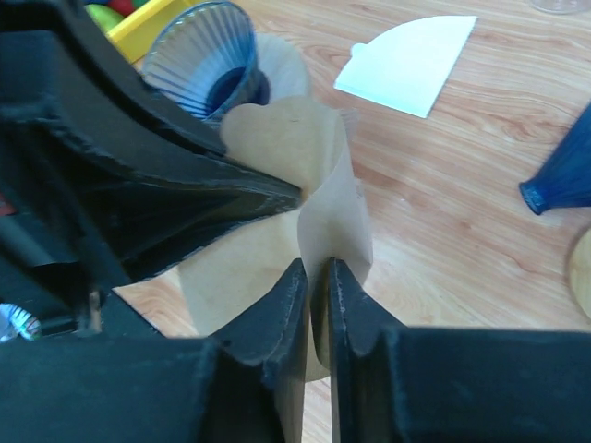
> The spot at pixel (536, 277) or the spot at pixel (102, 229): which one is farther away from the camera?
The spot at pixel (536, 277)
> How far off is the spot at pixel (157, 304) from whoever took this picture?
Roughly 0.477 m
> Estimate how far from the lens the spot at pixel (132, 137) is.
Roughly 0.105 m
